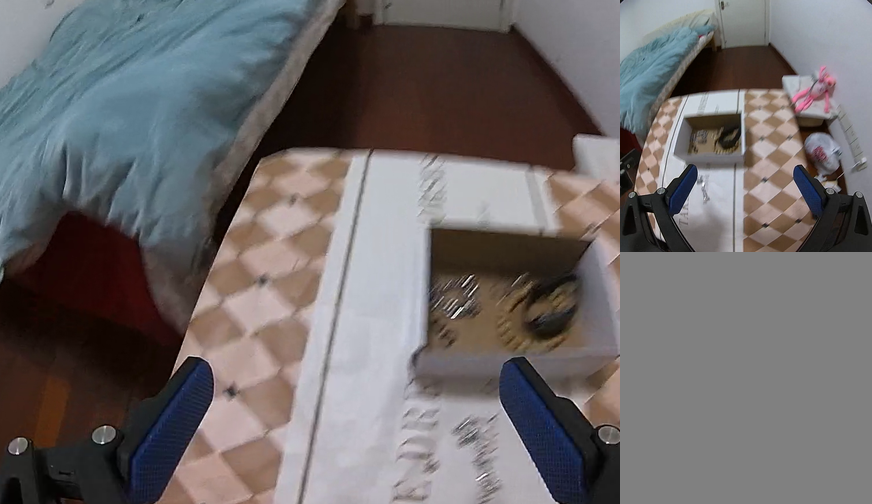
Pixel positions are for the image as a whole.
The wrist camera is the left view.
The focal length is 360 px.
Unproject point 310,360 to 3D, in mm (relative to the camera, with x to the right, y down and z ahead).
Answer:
(-1, 98, 310)

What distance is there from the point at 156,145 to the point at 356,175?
25.3 centimetres

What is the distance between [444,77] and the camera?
1.422 meters

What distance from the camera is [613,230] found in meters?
0.326

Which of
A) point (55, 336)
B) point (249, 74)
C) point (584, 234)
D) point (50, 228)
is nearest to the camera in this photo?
point (584, 234)

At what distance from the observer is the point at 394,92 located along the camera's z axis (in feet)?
4.529

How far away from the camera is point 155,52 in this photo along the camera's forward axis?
0.657 meters

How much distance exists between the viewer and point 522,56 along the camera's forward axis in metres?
1.545

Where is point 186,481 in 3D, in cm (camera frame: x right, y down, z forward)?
(-11.8, 20.2, 25.6)

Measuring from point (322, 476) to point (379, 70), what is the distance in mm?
1682

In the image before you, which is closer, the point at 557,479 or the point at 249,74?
the point at 557,479

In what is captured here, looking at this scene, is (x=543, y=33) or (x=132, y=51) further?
(x=543, y=33)

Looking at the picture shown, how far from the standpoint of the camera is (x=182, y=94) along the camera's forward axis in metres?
0.409

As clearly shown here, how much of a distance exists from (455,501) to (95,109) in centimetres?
56.8

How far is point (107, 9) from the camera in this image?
124.5 centimetres

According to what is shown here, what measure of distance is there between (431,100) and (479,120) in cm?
22.1

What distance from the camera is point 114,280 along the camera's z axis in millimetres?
511
